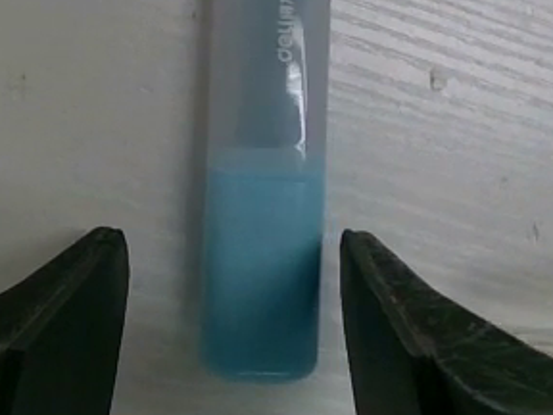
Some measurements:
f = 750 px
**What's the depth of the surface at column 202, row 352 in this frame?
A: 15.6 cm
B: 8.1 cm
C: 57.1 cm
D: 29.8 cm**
A

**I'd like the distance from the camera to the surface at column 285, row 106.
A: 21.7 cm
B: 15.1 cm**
B

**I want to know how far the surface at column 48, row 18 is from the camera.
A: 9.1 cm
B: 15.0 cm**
B

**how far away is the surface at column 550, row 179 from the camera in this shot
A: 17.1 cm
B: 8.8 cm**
A

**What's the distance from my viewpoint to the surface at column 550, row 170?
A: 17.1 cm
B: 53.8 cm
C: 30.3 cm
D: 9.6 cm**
A

